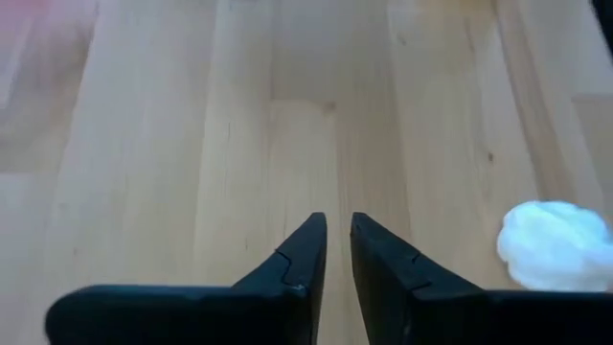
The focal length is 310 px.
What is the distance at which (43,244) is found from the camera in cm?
18.8

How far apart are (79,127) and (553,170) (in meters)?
0.335

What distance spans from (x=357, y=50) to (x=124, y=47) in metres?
0.181

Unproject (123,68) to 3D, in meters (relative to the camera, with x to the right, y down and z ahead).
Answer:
(-0.140, -0.080, 0.231)

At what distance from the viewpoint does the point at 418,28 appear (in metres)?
0.255

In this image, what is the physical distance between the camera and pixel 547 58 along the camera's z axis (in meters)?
0.251

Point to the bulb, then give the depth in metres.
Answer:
(556, 247), 0.166 metres

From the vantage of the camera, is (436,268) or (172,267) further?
(172,267)

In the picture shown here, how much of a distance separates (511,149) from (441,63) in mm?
84

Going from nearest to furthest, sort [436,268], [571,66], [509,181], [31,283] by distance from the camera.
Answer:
[436,268] → [31,283] → [509,181] → [571,66]

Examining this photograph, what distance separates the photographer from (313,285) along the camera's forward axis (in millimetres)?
64

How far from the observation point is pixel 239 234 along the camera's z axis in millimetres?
196

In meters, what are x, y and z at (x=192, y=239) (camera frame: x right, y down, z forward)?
(-0.073, 0.040, 0.193)

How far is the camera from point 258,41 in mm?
243

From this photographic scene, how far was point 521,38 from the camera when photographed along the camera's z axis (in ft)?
0.843

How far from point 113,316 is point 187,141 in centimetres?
19.2

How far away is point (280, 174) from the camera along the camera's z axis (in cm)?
20.9

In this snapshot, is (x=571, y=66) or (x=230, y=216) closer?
(x=230, y=216)
